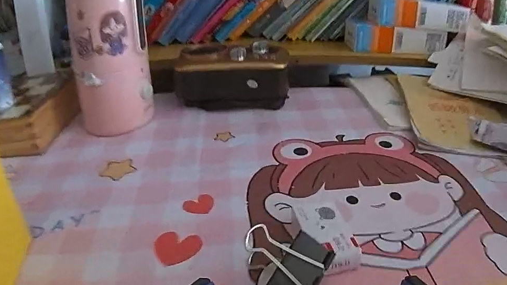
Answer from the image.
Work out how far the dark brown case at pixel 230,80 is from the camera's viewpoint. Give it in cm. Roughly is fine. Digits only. 41
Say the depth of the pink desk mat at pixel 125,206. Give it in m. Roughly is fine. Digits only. 0.28
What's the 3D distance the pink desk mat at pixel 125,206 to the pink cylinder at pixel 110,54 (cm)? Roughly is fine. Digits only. 16
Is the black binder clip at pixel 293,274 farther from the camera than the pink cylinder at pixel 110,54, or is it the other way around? pink cylinder
